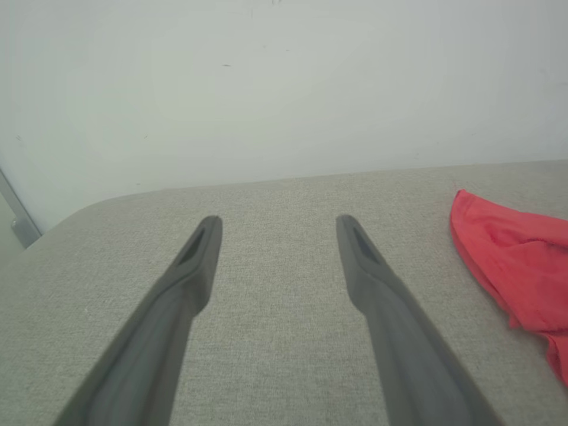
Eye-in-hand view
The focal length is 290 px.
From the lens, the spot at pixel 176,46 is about 52 cm away.
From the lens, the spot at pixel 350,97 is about 56 cm away.
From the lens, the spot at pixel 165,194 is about 46 cm away.
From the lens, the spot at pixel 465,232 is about 26 cm away.
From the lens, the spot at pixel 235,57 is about 53 cm away.
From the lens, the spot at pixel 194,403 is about 19 cm away.
